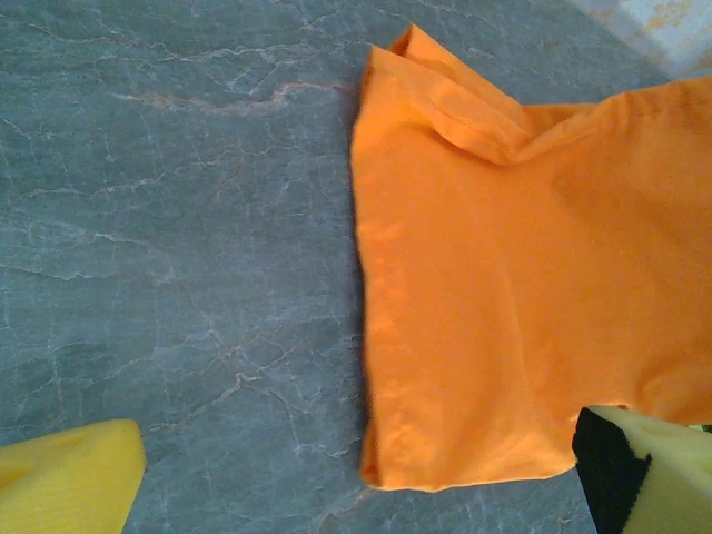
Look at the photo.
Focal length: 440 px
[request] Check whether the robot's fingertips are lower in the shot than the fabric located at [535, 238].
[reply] yes
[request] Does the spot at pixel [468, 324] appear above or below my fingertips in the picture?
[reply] above
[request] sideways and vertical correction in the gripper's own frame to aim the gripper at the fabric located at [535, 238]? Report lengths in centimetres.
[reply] right 15.0 centimeters, down 6.5 centimeters
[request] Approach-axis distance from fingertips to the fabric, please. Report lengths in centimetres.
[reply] approximately 27.4 centimeters
